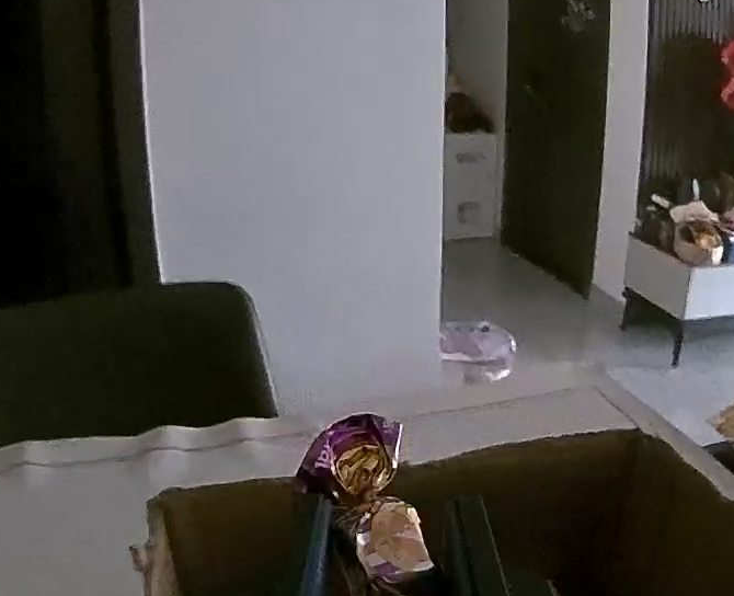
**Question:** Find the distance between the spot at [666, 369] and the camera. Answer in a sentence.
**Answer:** The picture puts the spot at [666, 369] at a depth of 222 centimeters.

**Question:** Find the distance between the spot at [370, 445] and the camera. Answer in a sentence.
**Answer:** The picture puts the spot at [370, 445] at a depth of 13 centimeters.

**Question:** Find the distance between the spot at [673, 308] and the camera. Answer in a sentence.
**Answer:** The picture puts the spot at [673, 308] at a depth of 221 centimeters.

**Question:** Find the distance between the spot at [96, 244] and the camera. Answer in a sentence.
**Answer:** The picture puts the spot at [96, 244] at a depth of 139 centimeters.

